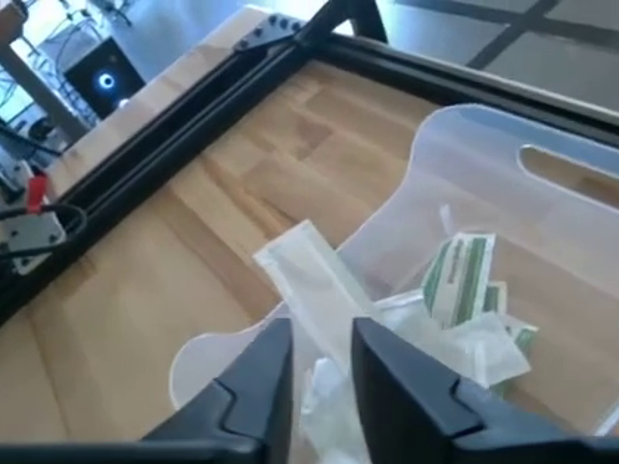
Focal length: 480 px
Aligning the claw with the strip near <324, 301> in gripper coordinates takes 8 mm to the right and 45 mm down.
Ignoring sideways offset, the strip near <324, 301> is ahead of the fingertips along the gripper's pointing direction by 118 mm.
